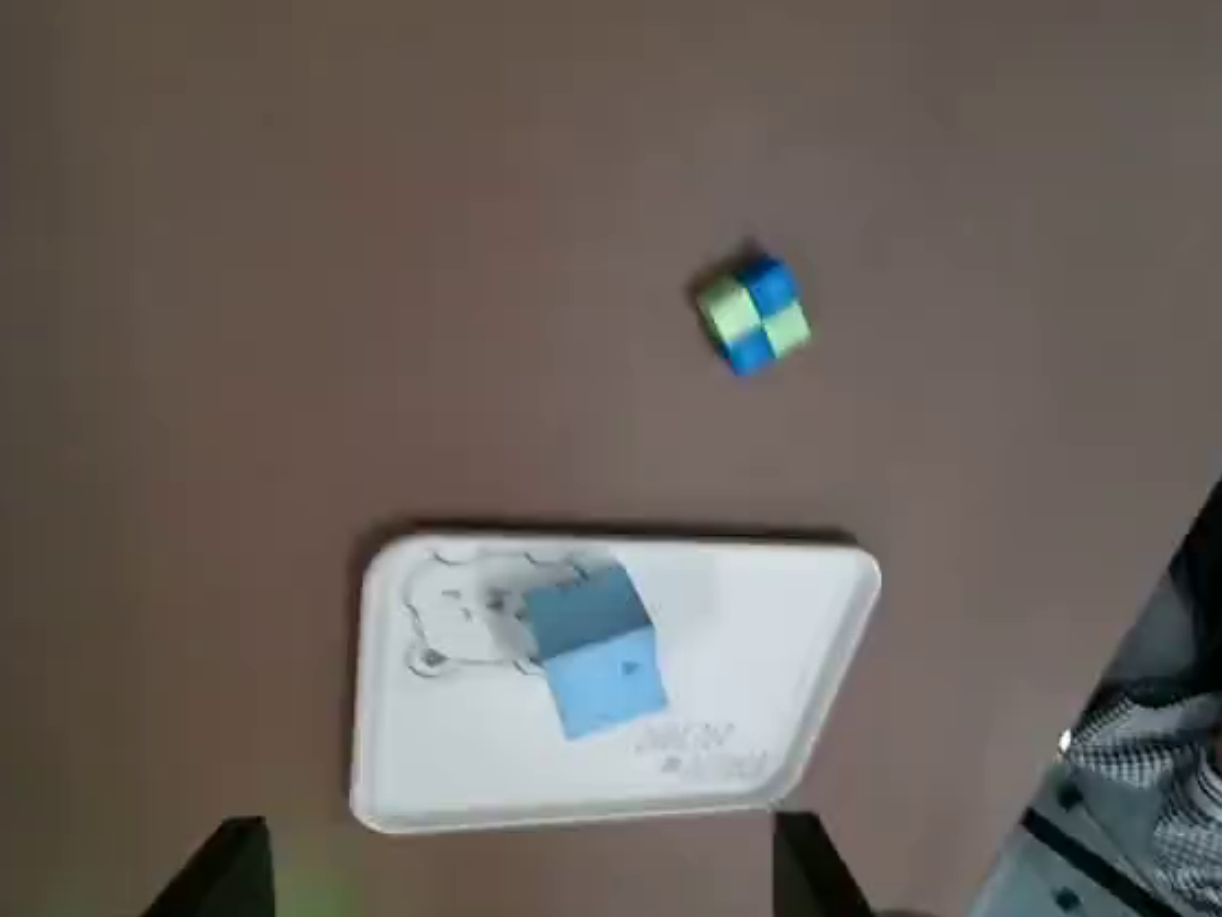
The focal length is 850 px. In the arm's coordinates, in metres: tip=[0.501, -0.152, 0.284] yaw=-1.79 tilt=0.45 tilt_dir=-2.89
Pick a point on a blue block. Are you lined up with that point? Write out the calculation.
Blue block: pixel (587, 643)
Spot straight below the gripper: (425, 347)
Error right in the image ≈ 0.066 m
Error up in the image ≈ -0.148 m
Image right, in the arm's axes = (cos(yaw), sin(yaw)) = (cos(-1.79), sin(-1.79)) = (-0.217, -0.976)
Image up, in the arm's axes = (-sin(yaw), cos(yaw)) = (0.976, -0.217)
Move = error right × image right + error up × image up = 0.066 × (-0.217, -0.976) + (-0.148) × (0.976, -0.217) = (-0.159, -0.032) m
New position = tip + move = (0.501, -0.152) + (-0.159, -0.032) = (0.342, -0.184) m
Distance to move = √((-0.159)² + (-0.032)²) = 0.162 m
Lined up (within 0.02 m)? 0.162 ≥ 0.02, so no
